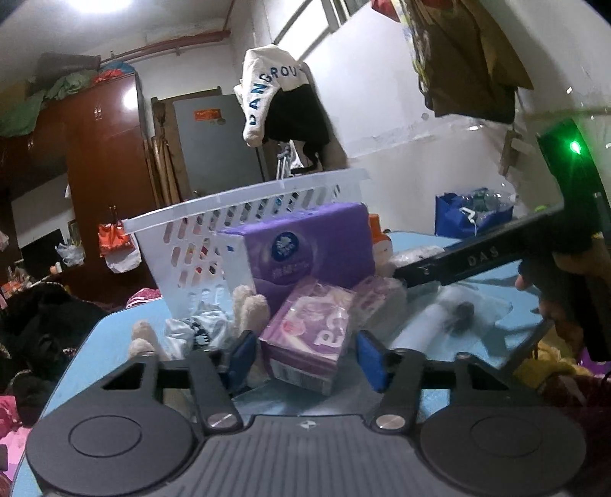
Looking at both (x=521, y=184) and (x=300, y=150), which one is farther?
(x=300, y=150)

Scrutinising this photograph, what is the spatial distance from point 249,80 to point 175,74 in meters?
2.014

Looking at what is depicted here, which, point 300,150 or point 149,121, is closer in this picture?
point 300,150

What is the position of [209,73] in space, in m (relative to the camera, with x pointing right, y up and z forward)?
(-1.060, 2.201, 2.460)

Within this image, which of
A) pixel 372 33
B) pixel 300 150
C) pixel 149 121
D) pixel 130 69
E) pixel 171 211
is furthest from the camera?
pixel 149 121

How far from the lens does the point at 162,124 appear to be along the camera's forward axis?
7.866 feet

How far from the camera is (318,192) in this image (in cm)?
28.7

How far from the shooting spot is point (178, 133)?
2.313 meters

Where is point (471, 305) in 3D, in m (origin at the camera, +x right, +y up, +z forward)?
(0.135, -0.027, 0.203)

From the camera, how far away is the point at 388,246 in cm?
28.8

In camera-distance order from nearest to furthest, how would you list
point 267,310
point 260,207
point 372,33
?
1. point 267,310
2. point 260,207
3. point 372,33

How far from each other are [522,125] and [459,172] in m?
0.298

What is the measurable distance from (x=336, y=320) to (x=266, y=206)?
157 mm

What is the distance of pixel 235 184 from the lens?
2.662m

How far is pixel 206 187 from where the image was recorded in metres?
2.542

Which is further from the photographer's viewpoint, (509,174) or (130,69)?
(130,69)

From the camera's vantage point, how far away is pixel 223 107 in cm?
243.2

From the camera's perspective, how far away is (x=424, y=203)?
3.273 ft

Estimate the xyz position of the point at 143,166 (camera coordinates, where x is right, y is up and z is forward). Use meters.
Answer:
(-1.369, 0.900, 2.010)

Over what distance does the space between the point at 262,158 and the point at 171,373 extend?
2921 mm

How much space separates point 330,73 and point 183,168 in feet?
5.892

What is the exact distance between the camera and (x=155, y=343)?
5.90 inches

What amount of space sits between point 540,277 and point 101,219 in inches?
104.95
